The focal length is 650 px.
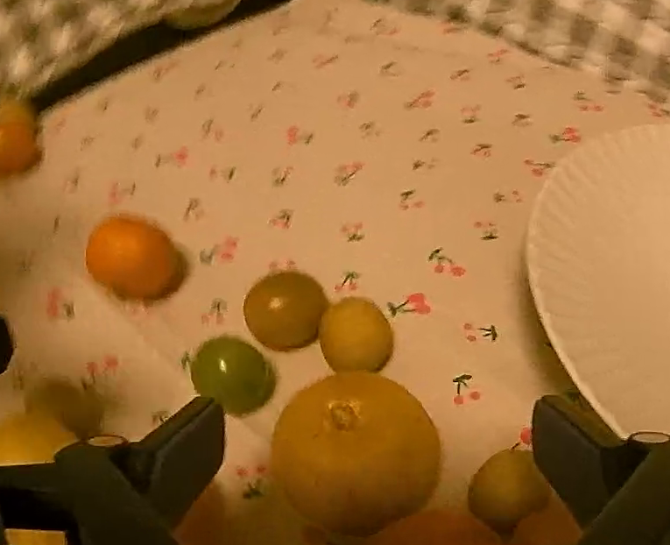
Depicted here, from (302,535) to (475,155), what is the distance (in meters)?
0.217

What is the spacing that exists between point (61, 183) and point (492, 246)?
221 mm

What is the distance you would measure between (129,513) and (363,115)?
314 mm

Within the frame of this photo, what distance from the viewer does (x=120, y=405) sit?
23.4 centimetres

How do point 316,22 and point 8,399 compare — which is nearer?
point 8,399

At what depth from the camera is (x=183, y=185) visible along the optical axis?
0.320 metres

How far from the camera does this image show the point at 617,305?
237 millimetres

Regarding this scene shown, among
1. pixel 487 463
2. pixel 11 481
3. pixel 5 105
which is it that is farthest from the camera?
pixel 5 105

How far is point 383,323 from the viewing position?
23.9 cm

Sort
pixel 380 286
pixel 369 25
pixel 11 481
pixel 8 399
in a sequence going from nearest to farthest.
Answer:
pixel 11 481 < pixel 8 399 < pixel 380 286 < pixel 369 25

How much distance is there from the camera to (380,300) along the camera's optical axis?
269mm

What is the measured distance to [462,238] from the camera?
29.5 cm

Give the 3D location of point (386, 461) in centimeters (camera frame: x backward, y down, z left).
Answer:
(-18.3, 5.5, -1.4)

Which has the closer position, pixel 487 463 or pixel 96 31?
pixel 487 463

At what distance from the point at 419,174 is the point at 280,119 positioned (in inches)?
3.50

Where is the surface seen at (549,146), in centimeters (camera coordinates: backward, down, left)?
(-34.6, -7.0, -11.9)

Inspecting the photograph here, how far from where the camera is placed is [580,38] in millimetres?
385

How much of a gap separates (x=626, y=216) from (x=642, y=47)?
168 mm

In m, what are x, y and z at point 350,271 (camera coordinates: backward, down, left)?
(-0.281, -0.001, -0.007)

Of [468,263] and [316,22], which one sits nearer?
[468,263]

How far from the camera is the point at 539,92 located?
0.367 metres

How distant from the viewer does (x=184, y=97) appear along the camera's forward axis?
37.5cm

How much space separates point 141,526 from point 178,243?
0.230 meters
